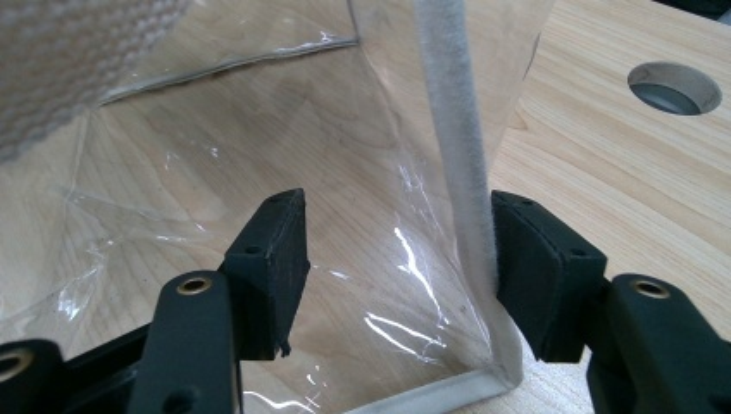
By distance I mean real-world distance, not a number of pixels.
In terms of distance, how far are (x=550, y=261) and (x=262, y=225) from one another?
0.198 ft

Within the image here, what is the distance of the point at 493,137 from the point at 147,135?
0.216 metres

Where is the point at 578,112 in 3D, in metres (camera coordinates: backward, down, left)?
(-0.224, -0.056, -0.129)

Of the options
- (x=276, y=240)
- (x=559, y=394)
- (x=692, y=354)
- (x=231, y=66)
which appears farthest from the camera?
(x=231, y=66)

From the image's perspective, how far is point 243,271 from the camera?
72mm

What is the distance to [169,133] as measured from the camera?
0.782 ft

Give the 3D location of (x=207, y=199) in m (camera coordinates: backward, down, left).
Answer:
(-0.208, -0.004, 0.087)

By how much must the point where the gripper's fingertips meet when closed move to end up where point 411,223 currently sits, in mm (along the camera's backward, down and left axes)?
(-79, 2, -15)

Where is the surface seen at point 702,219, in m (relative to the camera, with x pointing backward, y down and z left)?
(-0.181, 0.006, -0.164)

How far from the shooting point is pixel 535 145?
21.3 centimetres

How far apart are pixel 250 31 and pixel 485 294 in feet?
0.923

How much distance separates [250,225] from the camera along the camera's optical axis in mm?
82

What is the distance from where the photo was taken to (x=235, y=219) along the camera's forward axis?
19.9 cm

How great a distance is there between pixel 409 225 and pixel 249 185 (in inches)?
3.66

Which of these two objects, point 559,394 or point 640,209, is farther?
point 640,209

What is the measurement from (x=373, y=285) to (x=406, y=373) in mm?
40

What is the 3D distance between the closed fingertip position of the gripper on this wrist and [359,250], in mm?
75

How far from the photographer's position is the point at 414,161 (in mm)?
213

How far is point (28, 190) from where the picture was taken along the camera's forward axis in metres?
0.221

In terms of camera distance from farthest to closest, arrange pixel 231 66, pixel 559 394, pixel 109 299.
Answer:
pixel 231 66, pixel 109 299, pixel 559 394

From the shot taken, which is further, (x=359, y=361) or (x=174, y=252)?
(x=174, y=252)

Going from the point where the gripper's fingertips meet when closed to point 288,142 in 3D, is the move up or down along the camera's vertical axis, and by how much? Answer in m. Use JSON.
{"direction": "up", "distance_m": 0.046}

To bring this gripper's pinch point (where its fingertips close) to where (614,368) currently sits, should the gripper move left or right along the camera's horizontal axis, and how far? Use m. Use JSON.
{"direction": "right", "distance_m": 0.035}

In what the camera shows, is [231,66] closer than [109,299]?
No

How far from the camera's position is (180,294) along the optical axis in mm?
66

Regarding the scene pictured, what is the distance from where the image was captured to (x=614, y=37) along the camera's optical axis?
26.1cm

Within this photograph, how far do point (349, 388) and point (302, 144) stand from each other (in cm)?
13.8
